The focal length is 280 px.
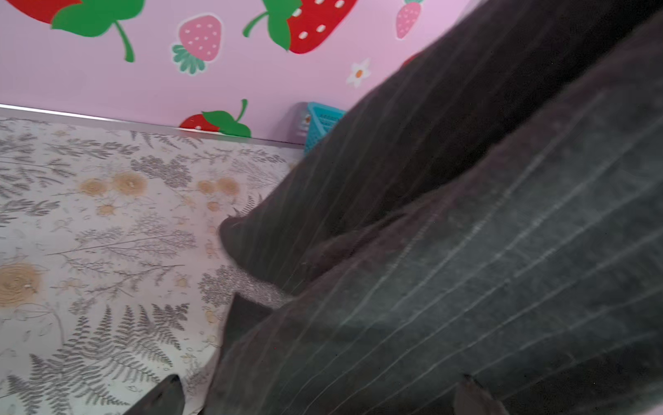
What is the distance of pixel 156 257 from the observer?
351mm

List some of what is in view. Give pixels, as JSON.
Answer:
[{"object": "hem", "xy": [268, 267]}]

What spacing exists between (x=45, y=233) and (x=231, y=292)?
0.219 metres

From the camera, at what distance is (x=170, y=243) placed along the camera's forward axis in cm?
37.4

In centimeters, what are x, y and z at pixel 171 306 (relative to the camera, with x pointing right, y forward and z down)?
(-19.8, 32.6, 11.4)

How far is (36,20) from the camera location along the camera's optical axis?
0.349 meters

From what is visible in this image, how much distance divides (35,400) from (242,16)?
0.518 m

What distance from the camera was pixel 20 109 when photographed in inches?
15.02

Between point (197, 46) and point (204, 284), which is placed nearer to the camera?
point (204, 284)

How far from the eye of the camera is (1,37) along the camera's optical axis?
1.124 feet

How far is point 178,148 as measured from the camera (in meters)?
0.484

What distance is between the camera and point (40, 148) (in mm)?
359

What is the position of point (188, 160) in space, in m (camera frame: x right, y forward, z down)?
(-0.251, 0.481, -0.075)

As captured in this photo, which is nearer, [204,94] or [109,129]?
[109,129]

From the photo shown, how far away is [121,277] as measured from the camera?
0.317 metres

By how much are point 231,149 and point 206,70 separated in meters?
0.131

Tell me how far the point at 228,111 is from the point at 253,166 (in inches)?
4.63

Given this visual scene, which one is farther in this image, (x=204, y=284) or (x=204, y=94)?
(x=204, y=94)
